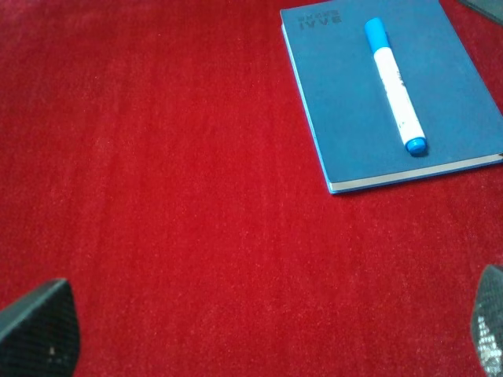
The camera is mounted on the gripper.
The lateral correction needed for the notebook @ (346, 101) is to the right.
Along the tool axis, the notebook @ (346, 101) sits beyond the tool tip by 308 mm.
